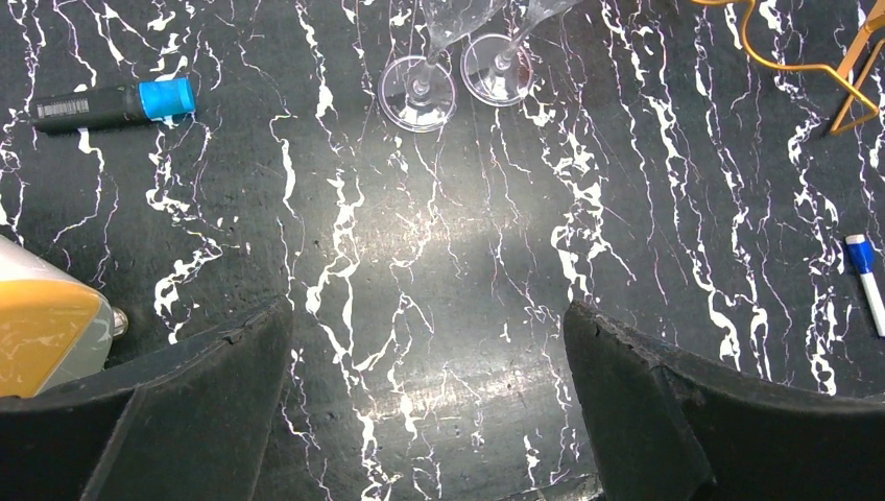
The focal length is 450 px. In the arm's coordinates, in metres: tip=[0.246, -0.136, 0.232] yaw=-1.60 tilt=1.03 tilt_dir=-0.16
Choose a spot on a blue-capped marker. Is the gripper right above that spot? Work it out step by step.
Blue-capped marker: at (137, 103)
Spot straight below the gripper: (370, 312)
Error right in the image: about -0.174 m
Error up in the image: about 0.148 m
Image right, in the arm's axes = (cos(yaw), sin(yaw)) = (cos(-1.60), sin(-1.60)) = (-0.029, -1.000)
Image up, in the arm's axes = (-sin(yaw), cos(yaw)) = (1.000, -0.029)
Move = error right * image right + error up * image up = -0.174 * (-0.029, -1.000) + 0.148 * (1.000, -0.029) = (0.153, 0.170) m
Goal = tip + move = (0.246, -0.136) + (0.153, 0.170) = (0.399, 0.034) m
Length of the move = sqrt(0.153^2 + 0.170^2) = 0.229 m
Lined up (within 0.02 m)? 0.229 >= 0.02, so no
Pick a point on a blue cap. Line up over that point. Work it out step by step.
Blue cap: at (167, 96)
Spot straight below the gripper: (370, 312)
Error right in the image: about -0.155 m
Error up in the image: about 0.156 m
Image right, in the arm's axes = (cos(yaw), sin(yaw)) = (cos(-1.60), sin(-1.60)) = (-0.029, -1.000)
Image up, in the arm's axes = (-sin(yaw), cos(yaw)) = (1.000, -0.029)
Move = error right * image right + error up * image up = -0.155 * (-0.029, -1.000) + 0.156 * (1.000, -0.029) = (0.160, 0.150) m
Goal = tip + move = (0.246, -0.136) + (0.160, 0.150) = (0.406, 0.014) m
Length of the move = sqrt(0.160^2 + 0.150^2) = 0.219 m
Already lined up (within 0.02 m)? 0.219 >= 0.02, so no
